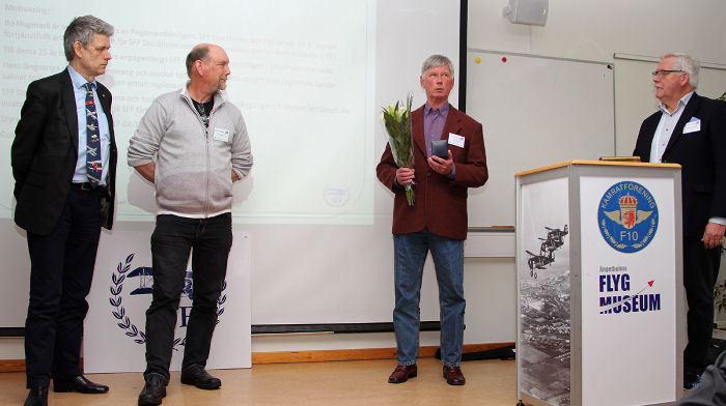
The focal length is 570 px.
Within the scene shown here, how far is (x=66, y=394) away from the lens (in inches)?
106

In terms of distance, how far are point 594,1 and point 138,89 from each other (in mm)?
3351

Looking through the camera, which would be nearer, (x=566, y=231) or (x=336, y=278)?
(x=566, y=231)

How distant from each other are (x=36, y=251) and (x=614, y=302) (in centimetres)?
246

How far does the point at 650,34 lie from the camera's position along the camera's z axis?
14.6 feet

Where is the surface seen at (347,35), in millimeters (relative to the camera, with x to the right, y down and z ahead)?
(-95, -1062, 3588)

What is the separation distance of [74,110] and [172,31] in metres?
0.98

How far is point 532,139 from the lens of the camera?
13.4 feet

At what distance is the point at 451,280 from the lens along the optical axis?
9.76 ft

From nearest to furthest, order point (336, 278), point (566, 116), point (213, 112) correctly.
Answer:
point (213, 112), point (336, 278), point (566, 116)

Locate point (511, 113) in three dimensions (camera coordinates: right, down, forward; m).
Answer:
(1.06, -0.64, 4.04)

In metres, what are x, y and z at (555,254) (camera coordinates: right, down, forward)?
(0.82, 0.22, 2.42)

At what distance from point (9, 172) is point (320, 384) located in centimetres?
206

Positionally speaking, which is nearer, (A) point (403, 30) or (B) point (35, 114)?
(B) point (35, 114)

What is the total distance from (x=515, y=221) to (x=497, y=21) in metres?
1.96

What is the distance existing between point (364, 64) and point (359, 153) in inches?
22.5

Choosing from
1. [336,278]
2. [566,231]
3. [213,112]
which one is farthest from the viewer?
[336,278]

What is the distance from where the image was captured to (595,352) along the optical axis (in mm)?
2287

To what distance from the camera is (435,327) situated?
3.61 meters

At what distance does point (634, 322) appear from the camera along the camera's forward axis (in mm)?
2359

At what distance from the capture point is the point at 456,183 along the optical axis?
9.54 feet

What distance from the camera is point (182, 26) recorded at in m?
3.33

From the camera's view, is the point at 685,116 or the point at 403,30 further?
the point at 403,30
